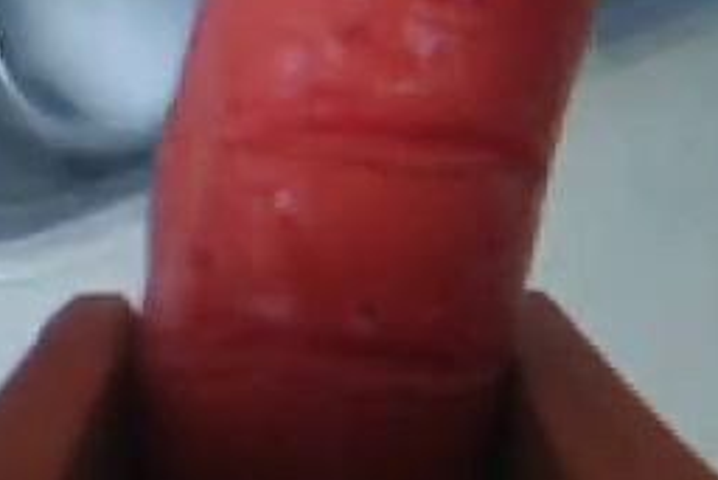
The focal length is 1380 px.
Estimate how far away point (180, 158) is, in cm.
10.0
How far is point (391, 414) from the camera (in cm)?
9.3
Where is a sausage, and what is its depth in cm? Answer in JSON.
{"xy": [394, 21], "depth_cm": 9.1}
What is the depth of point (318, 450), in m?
0.091
